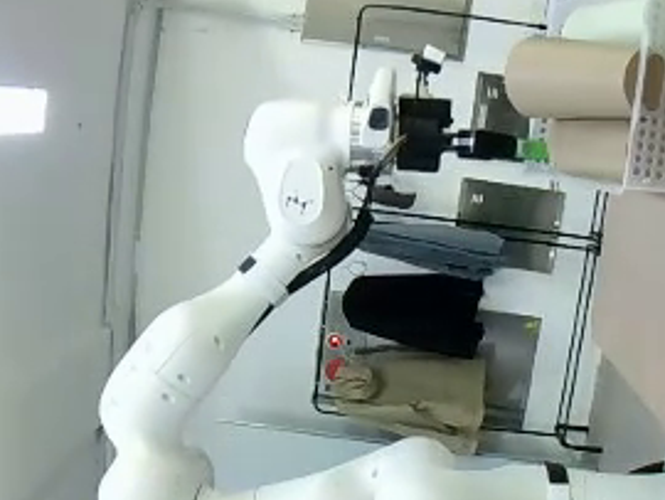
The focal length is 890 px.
The basket at column 663, row 77 has a depth from the camera of 0.76 meters.
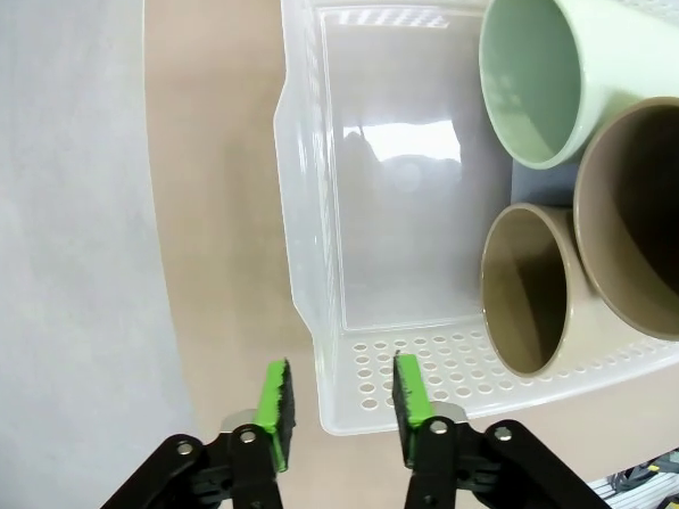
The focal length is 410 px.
The spot at column 291, row 458 has a depth from the camera of 0.28 meters.
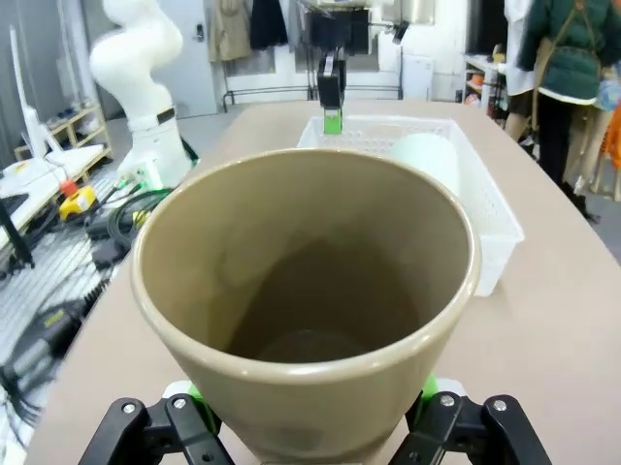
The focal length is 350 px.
The basket at column 485, row 208 has a depth from the camera of 0.33 meters.
